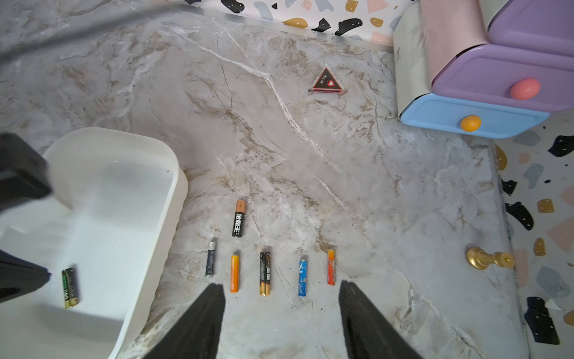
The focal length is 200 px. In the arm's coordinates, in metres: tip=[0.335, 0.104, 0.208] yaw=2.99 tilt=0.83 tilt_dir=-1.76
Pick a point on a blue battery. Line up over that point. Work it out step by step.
Blue battery: pixel (303, 261)
Where the gripper would land: (278, 272)
Gap right in the image ≈ 0.034 m
Gap up in the image ≈ 0.013 m
Image right, in the arm's axes = (cos(yaw), sin(yaw)) = (cos(2.99), sin(2.99)) = (-0.989, 0.151)
Image up, in the arm's axes = (-sin(yaw), cos(yaw)) = (-0.151, -0.989)
Move = gap right × image right + gap up × image up = 0.034 × (-0.989, 0.151) + 0.013 × (-0.151, -0.989) = (-0.036, -0.008) m
Target = tip + move = (0.335, 0.104) + (-0.036, -0.008) = (0.299, 0.096) m
Distance to move = √((-0.036)² + (-0.008)²) = 0.037 m
Lined up before moving (within 0.02 m)? 0.037 ≥ 0.02, so no
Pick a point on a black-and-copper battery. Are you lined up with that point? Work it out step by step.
Black-and-copper battery: pixel (266, 256)
Where the gripper would land: (278, 272)
Gap right in the image ≈ -0.017 m
Gap up in the image ≈ 0.019 m
Image right, in the arm's axes = (cos(yaw), sin(yaw)) = (cos(2.99), sin(2.99)) = (-0.989, 0.151)
Image up, in the arm's axes = (-sin(yaw), cos(yaw)) = (-0.151, -0.989)
Move = gap right × image right + gap up × image up = -0.017 × (-0.989, 0.151) + 0.019 × (-0.151, -0.989) = (0.014, -0.021) m
Target = tip + move = (0.335, 0.104) + (0.014, -0.021) = (0.349, 0.083) m
Distance to move = √(0.014² + (-0.021)²) = 0.025 m
Lined up (within 0.02 m)? 0.025 ≥ 0.02, so no
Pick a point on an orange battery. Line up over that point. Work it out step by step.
Orange battery: pixel (331, 251)
Where the gripper would land: (278, 272)
Gap right in the image ≈ 0.074 m
Gap up in the image ≈ 0.025 m
Image right, in the arm's axes = (cos(yaw), sin(yaw)) = (cos(2.99), sin(2.99)) = (-0.989, 0.151)
Image up, in the arm's axes = (-sin(yaw), cos(yaw)) = (-0.151, -0.989)
Move = gap right × image right + gap up × image up = 0.074 × (-0.989, 0.151) + 0.025 × (-0.151, -0.989) = (-0.077, -0.014) m
Target = tip + move = (0.335, 0.104) + (-0.077, -0.014) = (0.258, 0.090) m
Distance to move = √((-0.077)² + (-0.014)²) = 0.078 m
Lined up before moving (within 0.02 m)? 0.078 ≥ 0.02, so no
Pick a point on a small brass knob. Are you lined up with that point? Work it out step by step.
Small brass knob: pixel (479, 258)
Where the gripper would land: (278, 272)
Gap right in the image ≈ 0.282 m
Gap up in the image ≈ 0.018 m
Image right, in the arm's axes = (cos(yaw), sin(yaw)) = (cos(2.99), sin(2.99)) = (-0.989, 0.151)
Image up, in the arm's axes = (-sin(yaw), cos(yaw)) = (-0.151, -0.989)
Move = gap right × image right + gap up × image up = 0.282 × (-0.989, 0.151) + 0.018 × (-0.151, -0.989) = (-0.282, 0.025) m
Target = tip + move = (0.335, 0.104) + (-0.282, 0.025) = (0.053, 0.129) m
Distance to move = √((-0.282)² + 0.025²) = 0.283 m
Lined up (within 0.02 m)? 0.283 ≥ 0.02, so no
